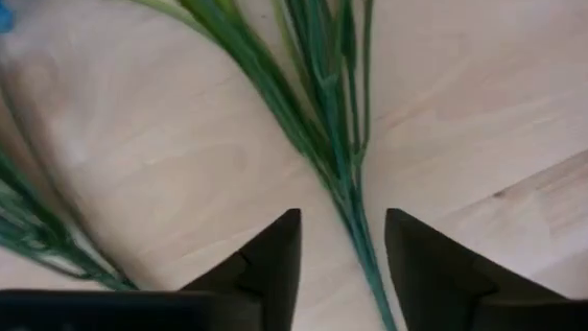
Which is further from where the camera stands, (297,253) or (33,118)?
(33,118)

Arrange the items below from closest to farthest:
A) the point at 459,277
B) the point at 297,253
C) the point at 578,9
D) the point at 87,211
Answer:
the point at 459,277 < the point at 297,253 < the point at 578,9 < the point at 87,211

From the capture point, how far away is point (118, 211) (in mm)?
152

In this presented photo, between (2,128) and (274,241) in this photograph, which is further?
(2,128)

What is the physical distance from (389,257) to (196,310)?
7.2 cm

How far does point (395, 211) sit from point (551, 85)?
0.314ft

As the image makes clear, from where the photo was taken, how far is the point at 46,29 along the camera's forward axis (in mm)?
130

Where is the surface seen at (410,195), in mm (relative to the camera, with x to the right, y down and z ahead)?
(52, 14, 150)

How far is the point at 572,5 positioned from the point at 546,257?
0.11m

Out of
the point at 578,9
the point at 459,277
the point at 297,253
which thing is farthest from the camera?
the point at 578,9

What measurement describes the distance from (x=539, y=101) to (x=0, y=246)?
0.25m

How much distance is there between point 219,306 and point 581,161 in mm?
172

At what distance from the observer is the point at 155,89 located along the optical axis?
13.6 cm

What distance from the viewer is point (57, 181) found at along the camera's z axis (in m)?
0.15

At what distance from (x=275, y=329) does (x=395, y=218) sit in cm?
4.4

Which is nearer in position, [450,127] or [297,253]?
[297,253]

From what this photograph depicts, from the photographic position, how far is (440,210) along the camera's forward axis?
152 mm

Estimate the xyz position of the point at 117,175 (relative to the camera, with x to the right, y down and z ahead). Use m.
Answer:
(-0.076, 0.005, 0.147)

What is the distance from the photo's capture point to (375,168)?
0.479 feet

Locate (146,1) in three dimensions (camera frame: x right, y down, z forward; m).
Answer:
(-0.055, -0.062, 0.127)

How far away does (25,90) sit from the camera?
13.7cm

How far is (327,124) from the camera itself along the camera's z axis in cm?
13.9

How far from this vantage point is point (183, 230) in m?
0.15
